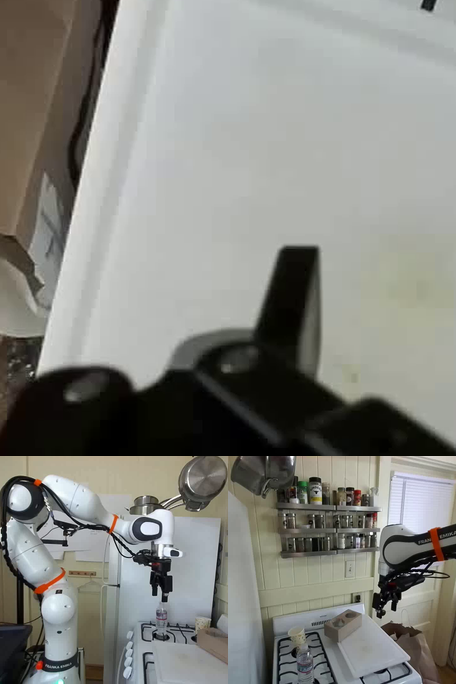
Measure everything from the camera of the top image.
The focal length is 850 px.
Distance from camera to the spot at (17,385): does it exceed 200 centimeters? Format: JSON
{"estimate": false}
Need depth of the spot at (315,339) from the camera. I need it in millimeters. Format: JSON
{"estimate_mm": 147}
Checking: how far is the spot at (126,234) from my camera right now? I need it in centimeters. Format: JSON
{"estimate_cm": 43.9}
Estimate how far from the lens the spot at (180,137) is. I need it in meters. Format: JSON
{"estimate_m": 0.413}
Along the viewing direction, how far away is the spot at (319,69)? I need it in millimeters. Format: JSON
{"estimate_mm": 389}
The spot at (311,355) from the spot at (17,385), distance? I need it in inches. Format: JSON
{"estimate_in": 24.9}
